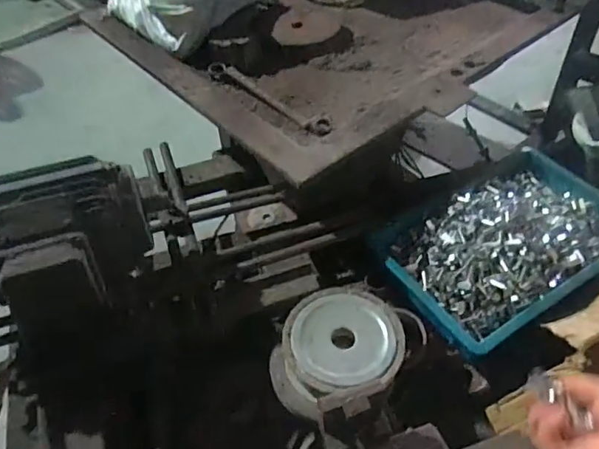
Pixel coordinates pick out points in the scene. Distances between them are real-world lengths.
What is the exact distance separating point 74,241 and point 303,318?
312mm

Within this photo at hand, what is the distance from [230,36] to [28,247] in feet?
1.944

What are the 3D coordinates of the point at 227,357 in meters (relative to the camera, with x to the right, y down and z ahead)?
(-0.112, 0.207, 0.817)

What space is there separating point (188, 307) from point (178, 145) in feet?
6.988

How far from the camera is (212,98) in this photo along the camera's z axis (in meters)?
0.885

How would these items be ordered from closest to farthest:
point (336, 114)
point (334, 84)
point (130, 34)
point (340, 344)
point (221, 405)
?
1. point (340, 344)
2. point (221, 405)
3. point (336, 114)
4. point (334, 84)
5. point (130, 34)

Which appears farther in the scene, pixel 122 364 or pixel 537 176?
pixel 537 176

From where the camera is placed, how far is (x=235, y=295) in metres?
0.849

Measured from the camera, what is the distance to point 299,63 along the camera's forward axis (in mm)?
1023

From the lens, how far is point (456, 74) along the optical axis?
3.015 feet

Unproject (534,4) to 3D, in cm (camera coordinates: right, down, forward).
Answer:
(49.3, -46.1, 109.8)

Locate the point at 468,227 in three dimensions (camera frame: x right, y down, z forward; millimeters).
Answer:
(261, 5, 809)

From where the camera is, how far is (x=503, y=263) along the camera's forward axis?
2.487 ft

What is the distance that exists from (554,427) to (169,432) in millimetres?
515

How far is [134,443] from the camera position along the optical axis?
0.705 meters

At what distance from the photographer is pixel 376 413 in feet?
1.713

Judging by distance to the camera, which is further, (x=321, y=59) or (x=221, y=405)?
(x=321, y=59)

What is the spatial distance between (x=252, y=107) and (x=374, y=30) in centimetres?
35.8

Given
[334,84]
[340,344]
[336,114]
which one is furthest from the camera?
[334,84]

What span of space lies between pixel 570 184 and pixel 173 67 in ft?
2.452

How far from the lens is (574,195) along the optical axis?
0.868 meters

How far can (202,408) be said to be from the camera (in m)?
0.774

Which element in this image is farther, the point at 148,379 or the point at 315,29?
the point at 315,29
